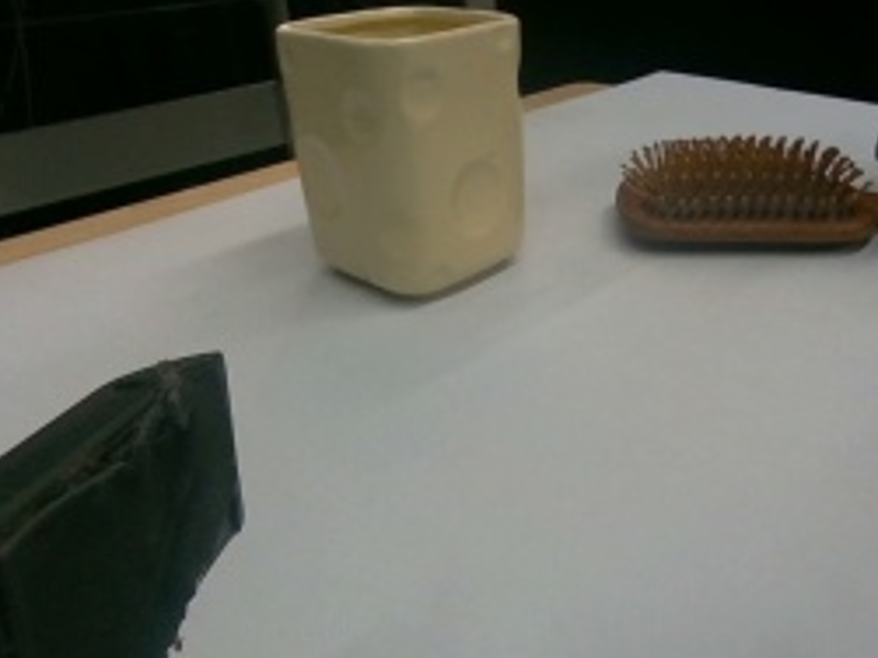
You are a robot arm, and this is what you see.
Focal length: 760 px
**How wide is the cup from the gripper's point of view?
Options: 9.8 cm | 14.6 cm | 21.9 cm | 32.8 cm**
9.8 cm

